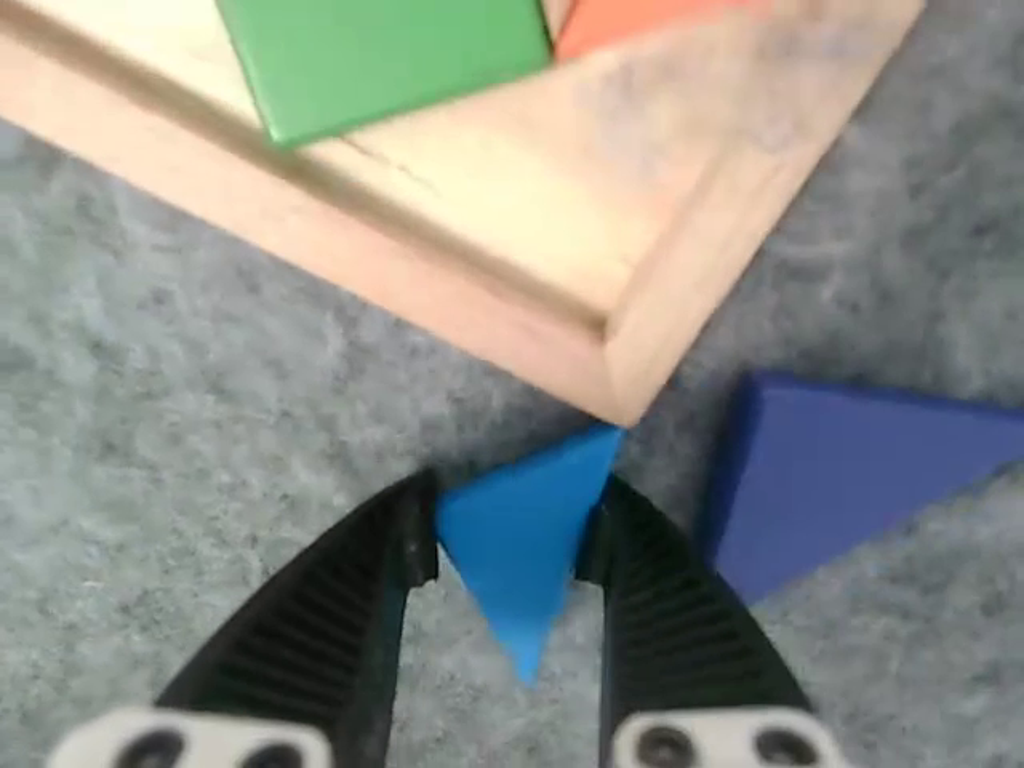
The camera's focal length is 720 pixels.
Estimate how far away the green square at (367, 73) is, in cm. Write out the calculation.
Physical size ~ 3.4 cm
Edge pixels: (244, 73), (527, 73)
Size in the image = 527 - 244 = 283 px
Distance from the camera = focal length * physical size / size in the image = 720 * 3.4 / 283 = 8.7 cm
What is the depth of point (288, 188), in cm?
9.3
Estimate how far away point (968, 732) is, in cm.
14.2
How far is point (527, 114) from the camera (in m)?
0.09
